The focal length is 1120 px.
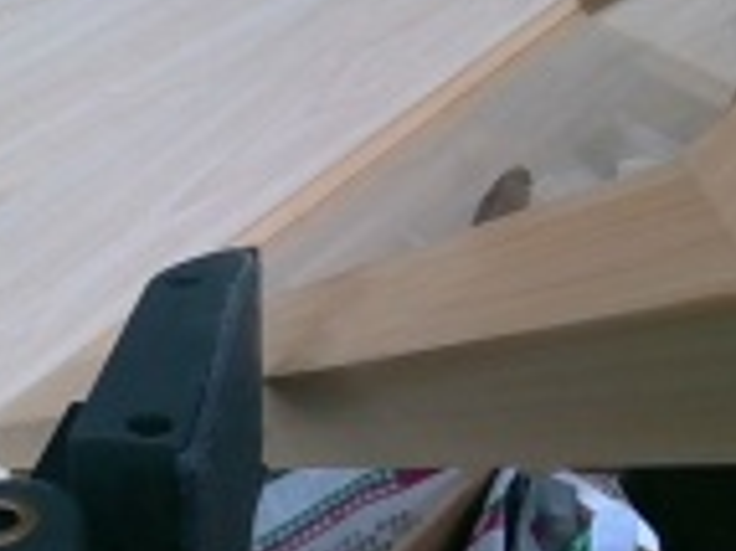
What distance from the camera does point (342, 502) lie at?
0.242m

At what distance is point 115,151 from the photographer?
438 mm

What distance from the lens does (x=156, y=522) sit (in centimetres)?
7.5

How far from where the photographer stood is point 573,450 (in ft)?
0.285

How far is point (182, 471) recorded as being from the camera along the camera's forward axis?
75 millimetres

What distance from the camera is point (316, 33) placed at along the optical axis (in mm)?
487

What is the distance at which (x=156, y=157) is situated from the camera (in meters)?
0.435

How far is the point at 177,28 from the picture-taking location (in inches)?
19.37

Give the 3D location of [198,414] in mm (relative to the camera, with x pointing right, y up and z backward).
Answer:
(-12, -10, -79)

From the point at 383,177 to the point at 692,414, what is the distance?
0.759 ft

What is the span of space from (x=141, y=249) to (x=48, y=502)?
1.100ft

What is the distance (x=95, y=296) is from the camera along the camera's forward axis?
388 mm

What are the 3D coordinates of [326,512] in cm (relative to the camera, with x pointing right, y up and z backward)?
(-0.9, -5.1, -24.1)

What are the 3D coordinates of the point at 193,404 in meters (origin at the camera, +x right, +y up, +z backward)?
(-0.013, -0.009, -0.080)
